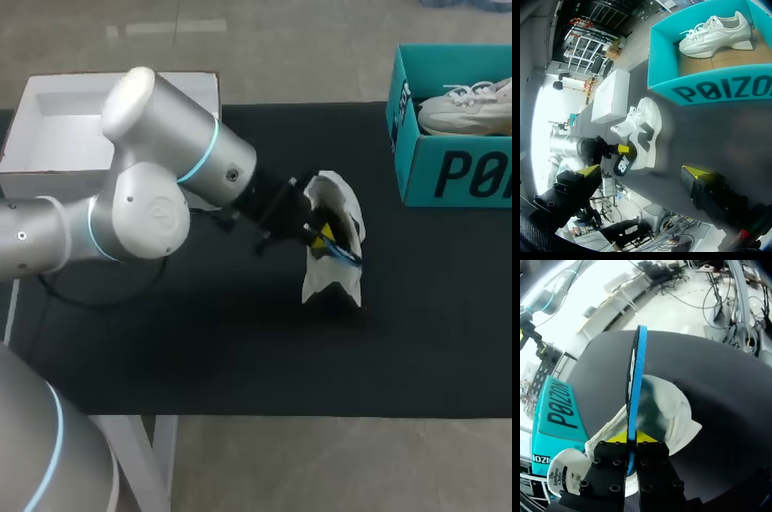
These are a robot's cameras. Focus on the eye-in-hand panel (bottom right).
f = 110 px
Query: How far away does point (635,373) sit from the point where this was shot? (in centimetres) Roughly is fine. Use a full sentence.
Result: The depth of point (635,373) is 8 centimetres.
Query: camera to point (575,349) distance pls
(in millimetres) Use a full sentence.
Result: The estimated depth of point (575,349) from the camera is 2309 millimetres.
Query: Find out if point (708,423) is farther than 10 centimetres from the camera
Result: yep
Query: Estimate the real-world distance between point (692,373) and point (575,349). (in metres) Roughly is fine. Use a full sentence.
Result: Between point (692,373) and point (575,349), the distance is 2.96 metres.
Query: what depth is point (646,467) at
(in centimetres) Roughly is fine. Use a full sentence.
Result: In camera coordinates, point (646,467) has a depth of 6 centimetres.
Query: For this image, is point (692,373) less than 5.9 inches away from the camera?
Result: nope
